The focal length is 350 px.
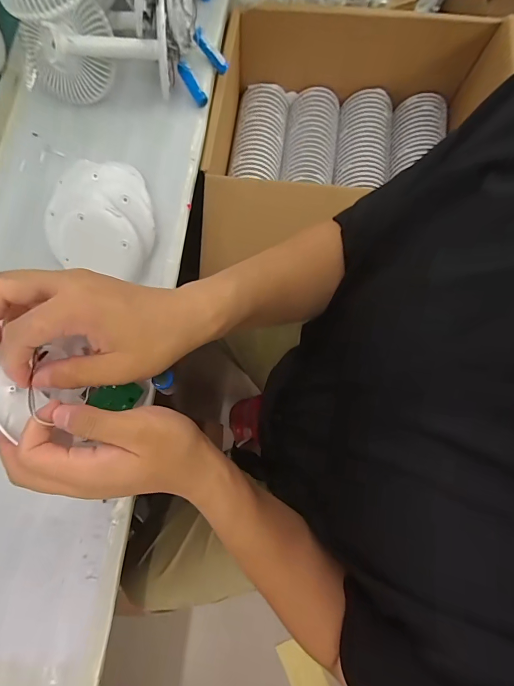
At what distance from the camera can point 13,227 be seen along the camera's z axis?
51.2 cm

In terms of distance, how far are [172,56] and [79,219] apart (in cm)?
30.9

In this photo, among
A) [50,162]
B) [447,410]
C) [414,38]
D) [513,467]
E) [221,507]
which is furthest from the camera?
[414,38]

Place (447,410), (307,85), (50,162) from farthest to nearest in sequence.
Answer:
1. (307,85)
2. (50,162)
3. (447,410)

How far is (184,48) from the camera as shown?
58.9cm

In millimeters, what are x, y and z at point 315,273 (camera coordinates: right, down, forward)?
(52, -62, 343)

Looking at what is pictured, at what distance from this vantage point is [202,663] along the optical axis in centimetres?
95.2

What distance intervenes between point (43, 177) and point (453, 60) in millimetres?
773

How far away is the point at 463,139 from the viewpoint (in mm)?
261

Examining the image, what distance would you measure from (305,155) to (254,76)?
0.617 ft

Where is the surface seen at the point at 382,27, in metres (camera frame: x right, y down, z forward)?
(0.216, -0.555, 0.703)

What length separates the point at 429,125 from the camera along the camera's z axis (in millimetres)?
803

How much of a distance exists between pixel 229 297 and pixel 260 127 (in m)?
0.665

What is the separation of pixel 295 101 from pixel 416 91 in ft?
0.800

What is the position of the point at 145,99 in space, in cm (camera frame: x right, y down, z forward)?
(-17.7, -37.0, 56.1)

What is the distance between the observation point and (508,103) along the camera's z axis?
0.786ft

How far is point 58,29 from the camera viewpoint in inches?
18.47

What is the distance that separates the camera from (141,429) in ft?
0.702

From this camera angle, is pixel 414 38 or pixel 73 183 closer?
pixel 73 183

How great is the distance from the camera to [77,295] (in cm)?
20.1

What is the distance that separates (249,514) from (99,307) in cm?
18.9

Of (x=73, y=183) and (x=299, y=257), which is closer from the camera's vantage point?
(x=299, y=257)

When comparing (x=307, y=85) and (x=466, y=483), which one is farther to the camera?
(x=307, y=85)
